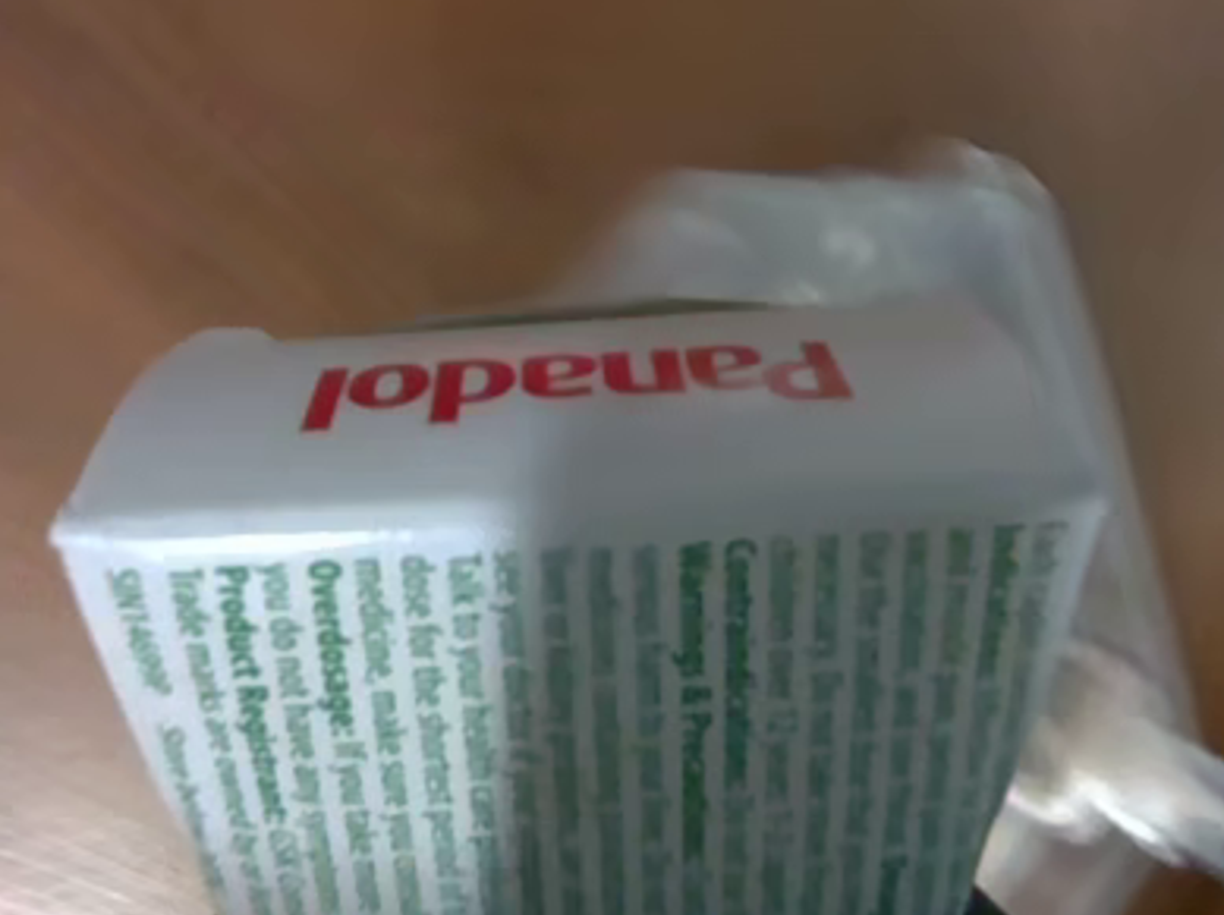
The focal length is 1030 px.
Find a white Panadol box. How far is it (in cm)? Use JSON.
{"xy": [577, 602], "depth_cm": 5.5}
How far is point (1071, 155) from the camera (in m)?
0.404
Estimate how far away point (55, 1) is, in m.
0.196
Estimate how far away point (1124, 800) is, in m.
0.338
